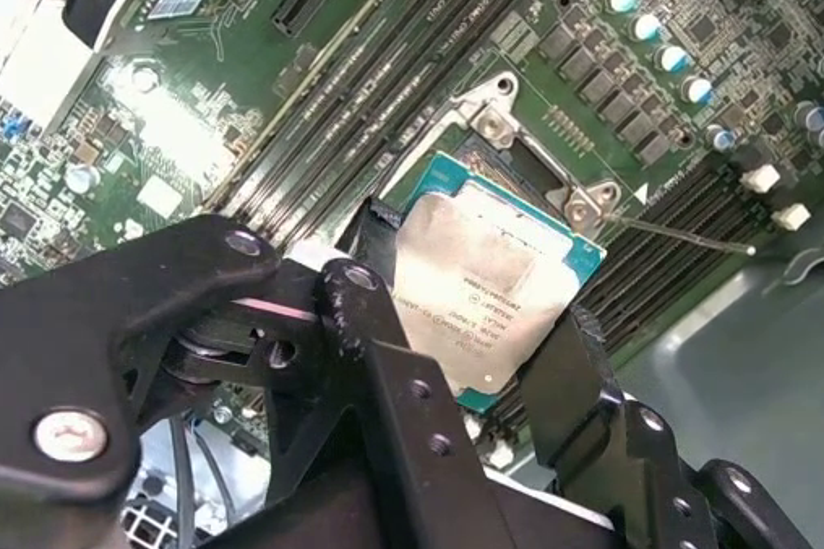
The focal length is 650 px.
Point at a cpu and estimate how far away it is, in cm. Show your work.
Position in the image: (480, 304)
Opposite edges: (397, 233), (546, 334)
Size in pixels = √((546 - 397)² + (334 - 233)²) = 180 px
Actual size ≈ 4.2 cm
Depth = focal length × actual size / size in pixels = 650 × 4.2 / 180 = 15.2 cm
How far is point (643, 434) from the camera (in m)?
0.116
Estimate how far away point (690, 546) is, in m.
0.091
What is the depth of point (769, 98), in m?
0.229
